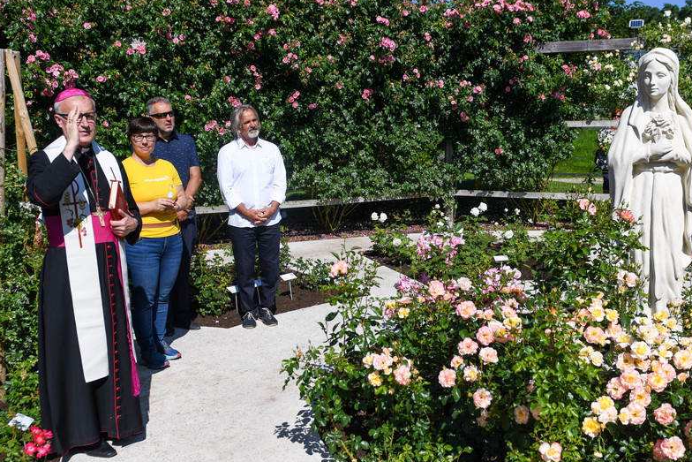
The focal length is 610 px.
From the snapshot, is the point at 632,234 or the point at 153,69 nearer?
the point at 632,234

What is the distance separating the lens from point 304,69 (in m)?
8.08

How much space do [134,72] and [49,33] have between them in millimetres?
960

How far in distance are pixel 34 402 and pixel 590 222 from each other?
3118 millimetres

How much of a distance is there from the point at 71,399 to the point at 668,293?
11.0 feet

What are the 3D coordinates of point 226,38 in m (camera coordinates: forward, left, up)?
(8.03, 1.51, 2.46)

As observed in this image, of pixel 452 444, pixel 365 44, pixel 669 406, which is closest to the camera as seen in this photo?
pixel 669 406

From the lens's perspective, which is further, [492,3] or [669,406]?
[492,3]

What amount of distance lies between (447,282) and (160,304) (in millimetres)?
2199

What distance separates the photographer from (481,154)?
9.07 m

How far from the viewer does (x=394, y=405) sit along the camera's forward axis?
2.86m

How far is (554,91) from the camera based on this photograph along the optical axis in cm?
898

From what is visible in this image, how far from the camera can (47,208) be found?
305 cm

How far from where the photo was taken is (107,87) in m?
7.69

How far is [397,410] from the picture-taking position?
281 cm

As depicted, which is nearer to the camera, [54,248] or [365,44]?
[54,248]

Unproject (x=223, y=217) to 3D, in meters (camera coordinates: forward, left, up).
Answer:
(9.27, 1.80, 0.19)

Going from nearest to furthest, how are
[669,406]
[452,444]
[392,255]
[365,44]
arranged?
[669,406] → [452,444] → [392,255] → [365,44]

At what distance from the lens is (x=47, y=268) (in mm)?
3100

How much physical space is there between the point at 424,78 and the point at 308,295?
4381mm

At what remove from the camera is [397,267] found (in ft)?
22.0

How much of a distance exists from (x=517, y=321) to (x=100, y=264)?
208 centimetres

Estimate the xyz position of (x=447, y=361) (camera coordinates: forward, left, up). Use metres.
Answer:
(2.94, -0.50, -0.64)
